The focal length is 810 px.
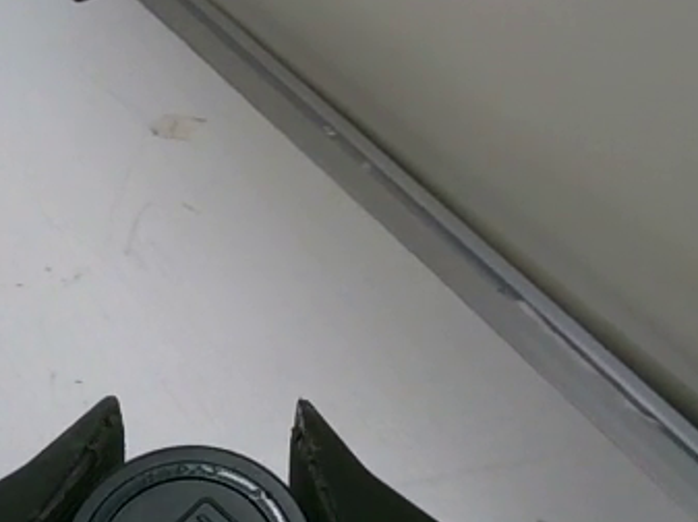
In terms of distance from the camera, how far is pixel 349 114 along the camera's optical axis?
0.544m

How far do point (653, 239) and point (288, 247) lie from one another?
18.4 centimetres

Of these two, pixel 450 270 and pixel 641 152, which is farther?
pixel 450 270

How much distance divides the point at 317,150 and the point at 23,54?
0.715 feet

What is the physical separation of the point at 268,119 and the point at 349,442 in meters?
0.231

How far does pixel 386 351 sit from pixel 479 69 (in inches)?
5.88

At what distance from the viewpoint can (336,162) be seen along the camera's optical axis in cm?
51.2

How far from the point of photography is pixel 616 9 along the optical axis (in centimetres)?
35.0

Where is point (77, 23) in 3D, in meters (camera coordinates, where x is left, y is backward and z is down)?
(0.193, -0.570, -0.169)

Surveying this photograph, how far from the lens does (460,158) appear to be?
47.7 centimetres

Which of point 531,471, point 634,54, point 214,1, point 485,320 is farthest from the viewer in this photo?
point 214,1

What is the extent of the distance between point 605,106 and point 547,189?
64 millimetres

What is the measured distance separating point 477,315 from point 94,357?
20.2 cm

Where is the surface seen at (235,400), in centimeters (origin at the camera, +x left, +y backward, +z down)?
(5.7, -39.5, 6.9)

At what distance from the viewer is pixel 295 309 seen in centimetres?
43.3

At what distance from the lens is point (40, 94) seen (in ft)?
1.716

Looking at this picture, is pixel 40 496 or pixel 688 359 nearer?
pixel 40 496

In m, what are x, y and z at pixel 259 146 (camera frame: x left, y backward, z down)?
(0.056, -0.507, -0.071)

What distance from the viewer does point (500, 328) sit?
44.7 cm

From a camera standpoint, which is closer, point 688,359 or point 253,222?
point 688,359

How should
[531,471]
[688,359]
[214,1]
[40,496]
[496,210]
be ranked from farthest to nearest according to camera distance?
[214,1] > [496,210] > [688,359] > [531,471] > [40,496]

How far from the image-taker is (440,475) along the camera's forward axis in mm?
381

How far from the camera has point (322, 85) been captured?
1.810 feet
